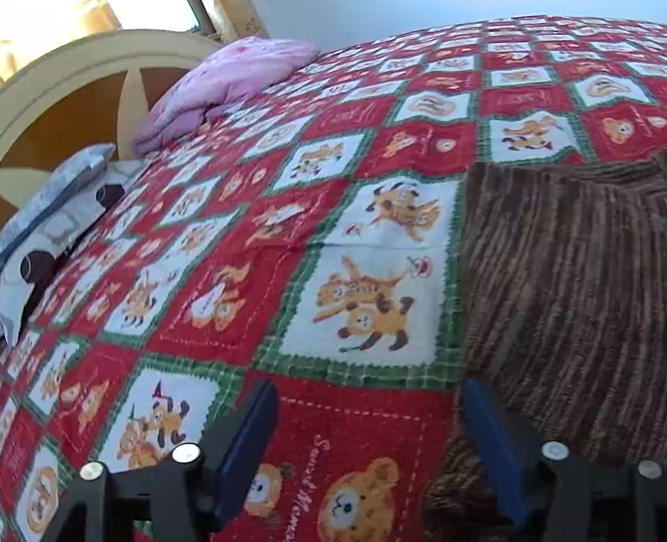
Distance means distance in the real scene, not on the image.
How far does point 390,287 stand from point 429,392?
0.191ft

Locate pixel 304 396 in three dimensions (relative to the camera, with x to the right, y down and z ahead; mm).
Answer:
(-12, 50, 134)

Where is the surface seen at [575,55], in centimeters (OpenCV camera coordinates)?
(32.3, -31.1, 33.0)

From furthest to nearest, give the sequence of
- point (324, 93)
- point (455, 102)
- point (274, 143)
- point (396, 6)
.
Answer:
1. point (396, 6)
2. point (324, 93)
3. point (274, 143)
4. point (455, 102)

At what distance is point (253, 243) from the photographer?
235mm

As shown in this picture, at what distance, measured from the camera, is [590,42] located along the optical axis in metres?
0.38

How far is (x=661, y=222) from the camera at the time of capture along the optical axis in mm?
108

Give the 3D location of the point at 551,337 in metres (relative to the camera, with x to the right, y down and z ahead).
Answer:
(0.074, 0.022, 0.101)

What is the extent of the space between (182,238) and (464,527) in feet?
1.02

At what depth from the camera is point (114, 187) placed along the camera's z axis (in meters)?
0.68

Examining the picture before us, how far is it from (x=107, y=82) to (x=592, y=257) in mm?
1299

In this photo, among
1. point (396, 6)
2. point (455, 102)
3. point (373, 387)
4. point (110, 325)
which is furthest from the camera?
point (396, 6)

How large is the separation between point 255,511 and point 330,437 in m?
0.04

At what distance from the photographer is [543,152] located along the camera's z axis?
7.84 inches

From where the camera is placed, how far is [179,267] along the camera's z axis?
25.8 centimetres

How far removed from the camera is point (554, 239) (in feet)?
0.41

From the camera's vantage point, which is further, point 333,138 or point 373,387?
point 333,138

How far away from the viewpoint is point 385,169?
0.25m

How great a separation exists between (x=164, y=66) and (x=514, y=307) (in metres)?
1.41

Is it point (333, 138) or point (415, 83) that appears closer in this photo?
point (333, 138)

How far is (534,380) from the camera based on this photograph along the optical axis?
97 mm

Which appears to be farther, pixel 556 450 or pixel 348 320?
pixel 348 320

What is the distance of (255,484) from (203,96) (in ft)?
3.20
